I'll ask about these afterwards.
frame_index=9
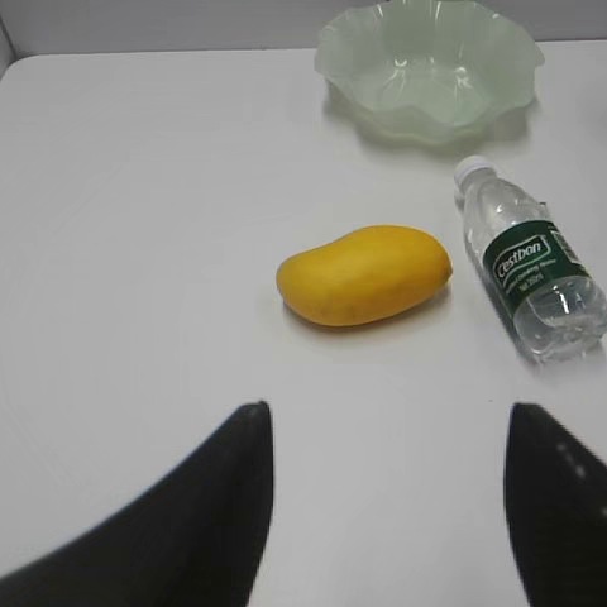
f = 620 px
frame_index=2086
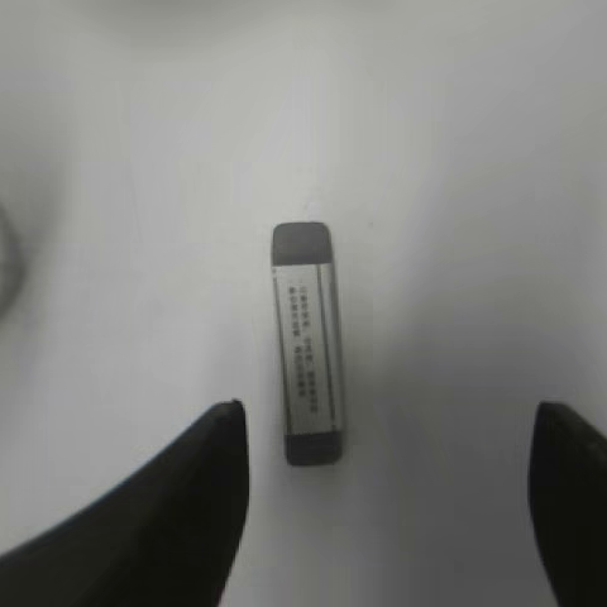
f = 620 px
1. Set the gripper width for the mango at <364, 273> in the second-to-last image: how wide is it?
About 62 mm
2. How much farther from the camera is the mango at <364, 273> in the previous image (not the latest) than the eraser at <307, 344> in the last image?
236 mm
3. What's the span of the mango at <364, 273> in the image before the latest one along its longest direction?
About 113 mm
